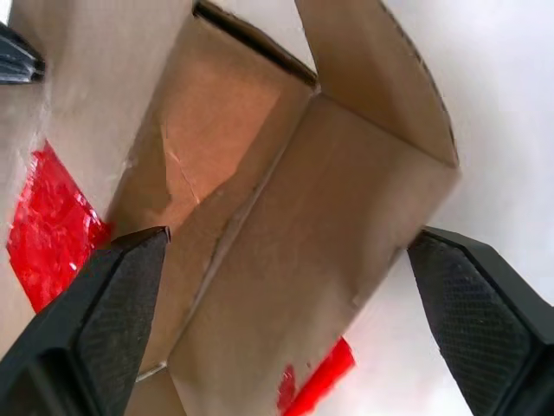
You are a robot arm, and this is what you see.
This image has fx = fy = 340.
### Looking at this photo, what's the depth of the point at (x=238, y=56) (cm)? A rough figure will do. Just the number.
9

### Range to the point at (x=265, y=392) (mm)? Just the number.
112

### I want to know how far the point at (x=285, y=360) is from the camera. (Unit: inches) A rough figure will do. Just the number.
4

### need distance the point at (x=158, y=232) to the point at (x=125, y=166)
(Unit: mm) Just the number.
23

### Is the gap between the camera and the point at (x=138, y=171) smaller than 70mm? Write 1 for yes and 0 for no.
0

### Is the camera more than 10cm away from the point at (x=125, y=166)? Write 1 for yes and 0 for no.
0

